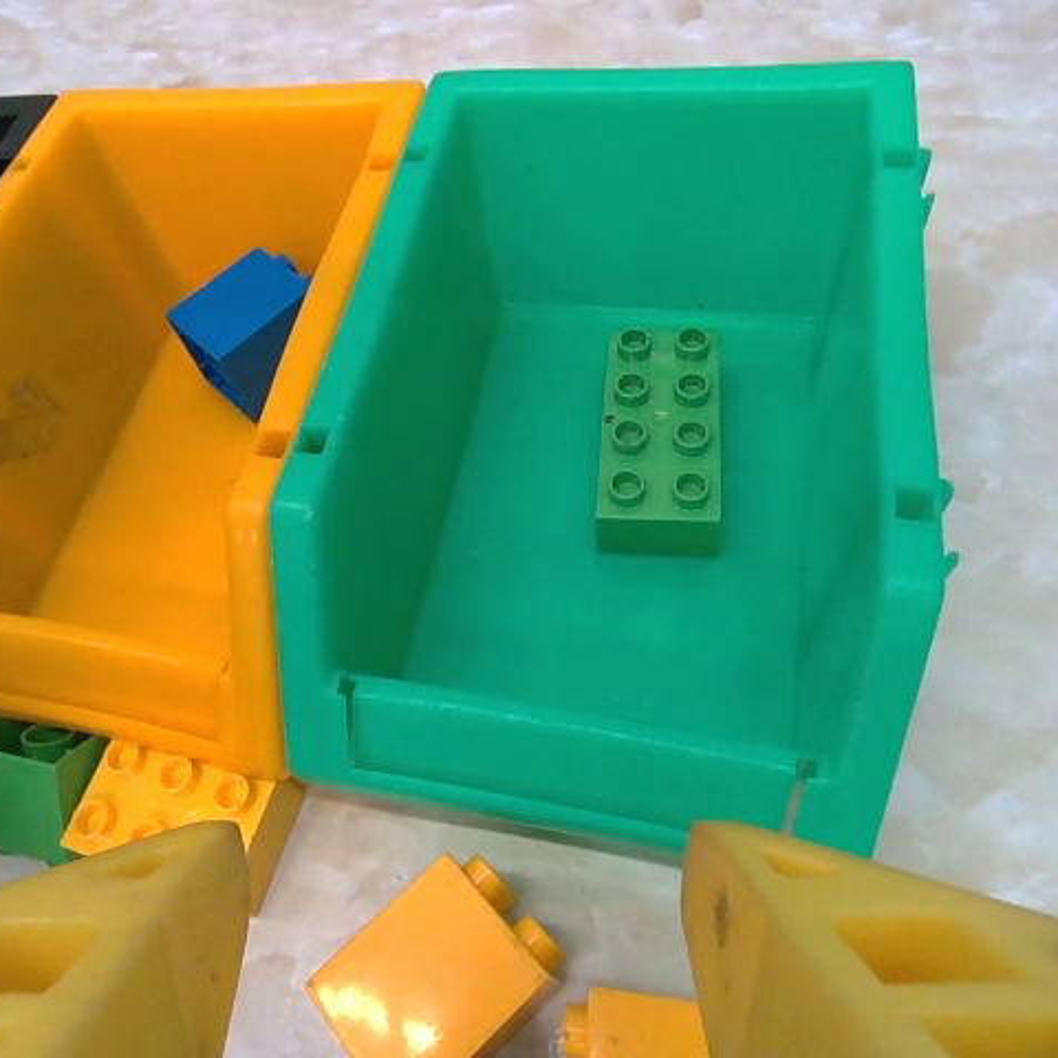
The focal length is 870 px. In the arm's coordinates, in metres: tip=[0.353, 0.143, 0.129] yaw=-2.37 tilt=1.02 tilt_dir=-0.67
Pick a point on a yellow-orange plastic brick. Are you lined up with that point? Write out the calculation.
Yellow-orange plastic brick: pixel (428, 981)
Spot straight below the gripper: (561, 961)
Error right in the picture ≈ -0.025 m
Error up in the picture ≈ -0.004 m
Picture right, in the arm's axes = (cos(yaw), sin(yaw)) = (cos(-2.37), sin(-2.37)) = (-0.717, -0.697)
Picture up, in the arm's axes = (-sin(yaw), cos(yaw)) = (0.697, -0.717)
Move = error right × picture right + error up × picture up = -0.025 × (-0.717, -0.697) + (-0.004) × (0.697, -0.717) = (0.015, 0.020) m
Target = tip + move = (0.353, 0.143) + (0.015, 0.020) = (0.368, 0.163) m
Length of the move = √(0.015² + 0.020²) = 0.025 m
Lined up (within 0.02 m)? 0.025 ≥ 0.02, so no
